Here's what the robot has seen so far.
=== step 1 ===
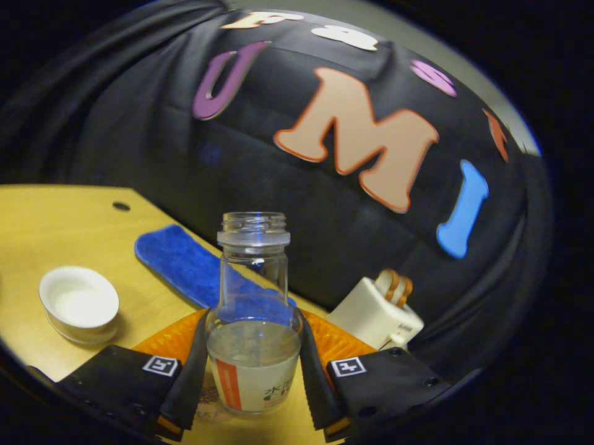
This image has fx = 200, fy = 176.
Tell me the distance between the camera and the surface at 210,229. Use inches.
Around 19.7 inches
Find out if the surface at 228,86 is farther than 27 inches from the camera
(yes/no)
No
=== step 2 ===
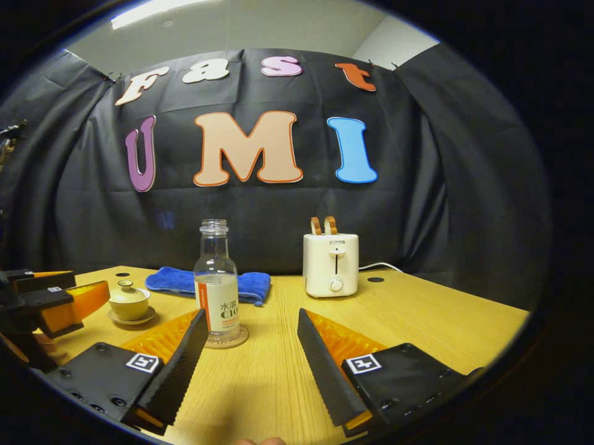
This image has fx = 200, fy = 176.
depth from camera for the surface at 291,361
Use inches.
Around 7.9 inches
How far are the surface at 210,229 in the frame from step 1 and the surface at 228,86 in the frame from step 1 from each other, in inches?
Around 16.9 inches
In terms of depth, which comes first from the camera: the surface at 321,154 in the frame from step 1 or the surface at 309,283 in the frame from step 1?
The surface at 321,154 in the frame from step 1
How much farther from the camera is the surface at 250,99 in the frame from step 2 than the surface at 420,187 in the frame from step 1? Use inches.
6.6 inches
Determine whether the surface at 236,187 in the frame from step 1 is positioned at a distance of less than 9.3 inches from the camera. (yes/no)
No
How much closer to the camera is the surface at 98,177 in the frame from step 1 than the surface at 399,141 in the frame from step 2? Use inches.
12.1 inches
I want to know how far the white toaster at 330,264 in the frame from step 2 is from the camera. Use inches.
Around 17.4 inches
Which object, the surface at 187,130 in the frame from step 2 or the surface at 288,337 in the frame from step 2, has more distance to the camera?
The surface at 187,130 in the frame from step 2
